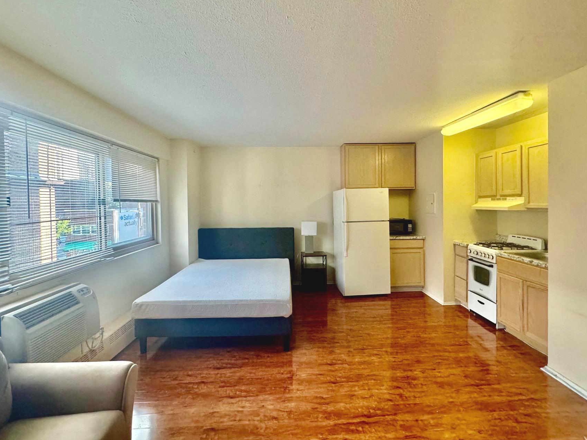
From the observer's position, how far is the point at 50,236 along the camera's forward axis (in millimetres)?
2031

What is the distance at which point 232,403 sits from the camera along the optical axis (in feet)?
6.34

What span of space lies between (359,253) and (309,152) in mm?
1909

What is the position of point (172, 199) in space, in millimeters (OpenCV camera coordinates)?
(-1828, -336, 3934)

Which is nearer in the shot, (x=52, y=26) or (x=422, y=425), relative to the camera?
(x=52, y=26)

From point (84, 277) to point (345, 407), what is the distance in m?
2.44

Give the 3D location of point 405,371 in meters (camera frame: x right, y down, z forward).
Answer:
(0.96, 1.28, 2.23)

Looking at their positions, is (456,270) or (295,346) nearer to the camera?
(295,346)

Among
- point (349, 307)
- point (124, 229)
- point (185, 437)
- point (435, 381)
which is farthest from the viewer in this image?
point (349, 307)

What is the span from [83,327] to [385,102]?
318cm

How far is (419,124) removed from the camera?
10.2 feet

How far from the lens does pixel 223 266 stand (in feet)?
12.3

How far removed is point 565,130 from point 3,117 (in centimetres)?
395

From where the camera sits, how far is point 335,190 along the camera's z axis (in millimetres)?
4505

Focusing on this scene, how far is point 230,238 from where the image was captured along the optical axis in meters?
4.33

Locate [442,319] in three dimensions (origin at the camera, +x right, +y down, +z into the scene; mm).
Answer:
(1819, 1201, 3146)

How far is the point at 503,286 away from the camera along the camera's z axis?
274 cm

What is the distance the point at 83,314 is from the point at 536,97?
4310mm

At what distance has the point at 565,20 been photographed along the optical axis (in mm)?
1252

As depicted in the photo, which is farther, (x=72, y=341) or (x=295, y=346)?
(x=295, y=346)

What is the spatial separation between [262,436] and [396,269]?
122 inches

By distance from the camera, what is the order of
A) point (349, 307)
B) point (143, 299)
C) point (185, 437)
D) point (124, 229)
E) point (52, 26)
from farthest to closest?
point (349, 307), point (124, 229), point (143, 299), point (185, 437), point (52, 26)

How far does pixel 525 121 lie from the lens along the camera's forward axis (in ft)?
9.76
